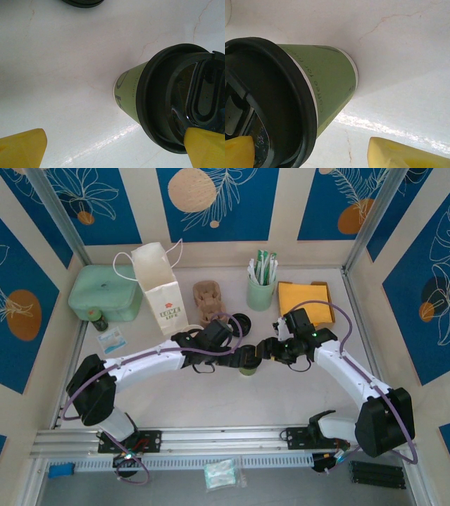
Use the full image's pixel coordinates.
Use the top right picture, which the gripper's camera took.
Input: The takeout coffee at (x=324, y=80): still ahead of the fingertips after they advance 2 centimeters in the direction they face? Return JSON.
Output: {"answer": true}
